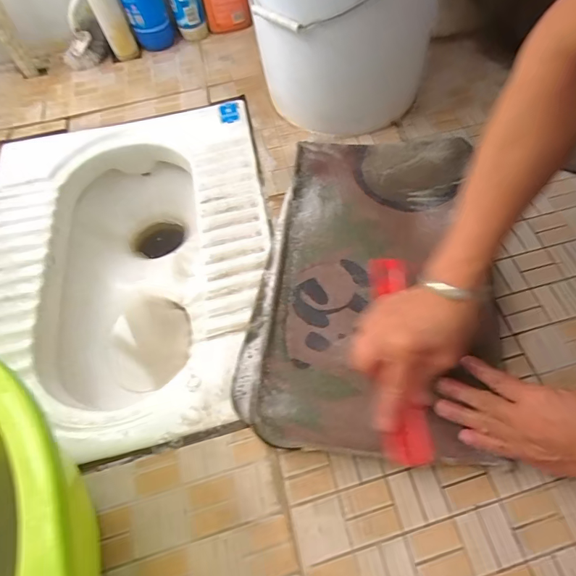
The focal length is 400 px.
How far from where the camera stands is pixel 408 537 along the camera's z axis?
38.6 cm

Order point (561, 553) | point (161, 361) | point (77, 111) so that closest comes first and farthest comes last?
1. point (561, 553)
2. point (161, 361)
3. point (77, 111)

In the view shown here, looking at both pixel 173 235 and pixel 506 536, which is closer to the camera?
pixel 506 536

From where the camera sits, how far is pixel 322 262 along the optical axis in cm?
51.9

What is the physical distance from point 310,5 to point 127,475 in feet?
1.787

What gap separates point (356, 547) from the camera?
0.387 meters

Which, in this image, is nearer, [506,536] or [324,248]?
[506,536]

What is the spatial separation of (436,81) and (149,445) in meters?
0.679

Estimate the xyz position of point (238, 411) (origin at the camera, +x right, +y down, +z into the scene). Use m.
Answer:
(-0.049, 0.130, 0.453)

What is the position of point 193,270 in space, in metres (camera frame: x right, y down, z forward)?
(-0.146, -0.032, 0.661)

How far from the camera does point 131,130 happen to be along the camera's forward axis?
0.707 meters

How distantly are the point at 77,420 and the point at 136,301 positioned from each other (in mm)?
207

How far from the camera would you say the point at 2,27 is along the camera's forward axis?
0.740 m

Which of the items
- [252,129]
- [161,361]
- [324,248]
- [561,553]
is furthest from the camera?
[252,129]

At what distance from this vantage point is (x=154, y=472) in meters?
0.438

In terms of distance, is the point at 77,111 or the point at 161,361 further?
the point at 77,111

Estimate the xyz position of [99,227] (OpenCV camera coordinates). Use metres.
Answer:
(-0.323, -0.110, 0.735)

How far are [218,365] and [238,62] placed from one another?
0.591 m

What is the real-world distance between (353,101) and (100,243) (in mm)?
480

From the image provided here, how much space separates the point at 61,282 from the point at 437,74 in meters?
0.674

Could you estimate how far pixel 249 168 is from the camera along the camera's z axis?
2.057 feet

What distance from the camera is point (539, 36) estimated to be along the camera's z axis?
0.274 m

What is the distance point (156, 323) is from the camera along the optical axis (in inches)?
24.69
